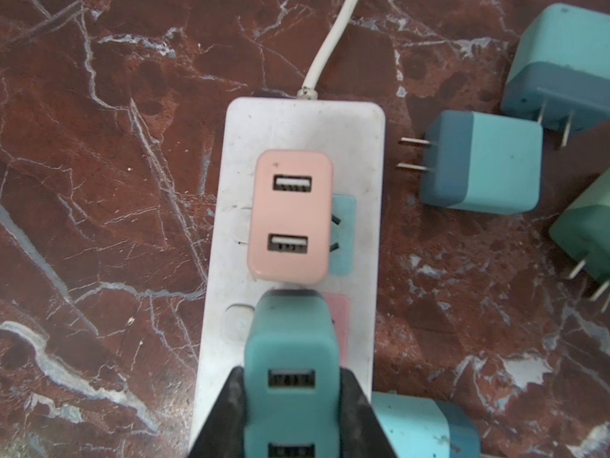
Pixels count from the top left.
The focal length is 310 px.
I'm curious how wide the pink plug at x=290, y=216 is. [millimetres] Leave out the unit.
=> 25
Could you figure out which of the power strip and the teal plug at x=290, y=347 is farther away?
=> power strip
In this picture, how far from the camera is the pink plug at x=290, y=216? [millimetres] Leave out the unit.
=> 96
